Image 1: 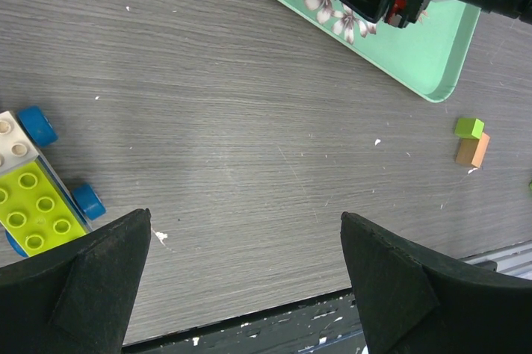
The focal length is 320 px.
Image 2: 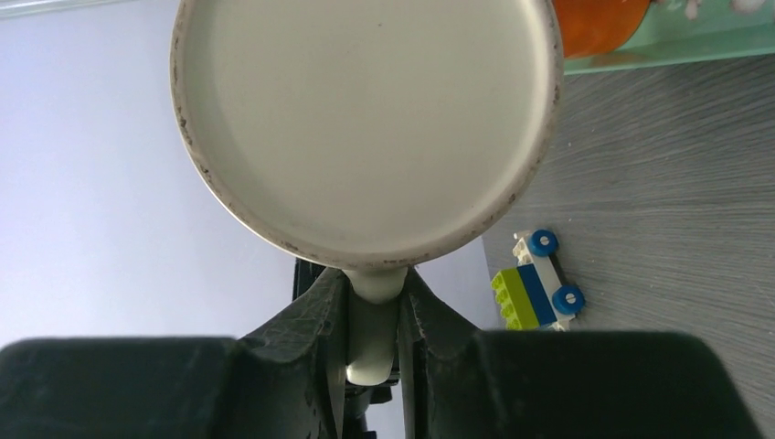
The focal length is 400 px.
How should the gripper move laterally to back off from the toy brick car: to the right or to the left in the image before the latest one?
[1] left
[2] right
[2]
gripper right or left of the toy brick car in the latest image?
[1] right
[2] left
[2]
